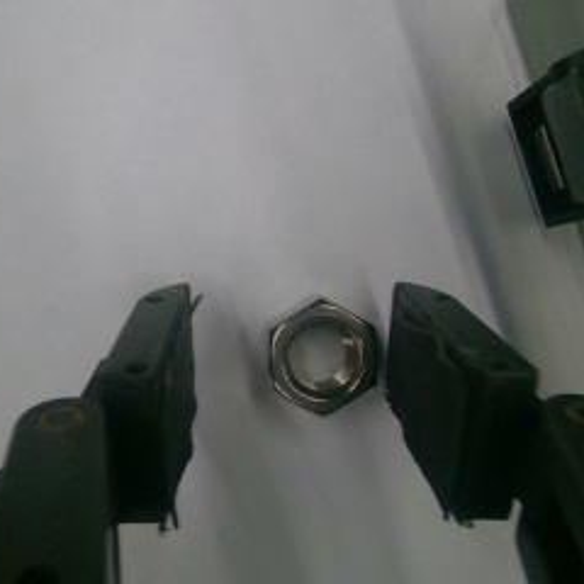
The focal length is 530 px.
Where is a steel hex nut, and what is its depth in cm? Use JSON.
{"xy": [319, 395], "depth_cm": 10.2}
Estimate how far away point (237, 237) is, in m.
0.11
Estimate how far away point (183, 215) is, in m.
0.11
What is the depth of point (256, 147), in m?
0.11
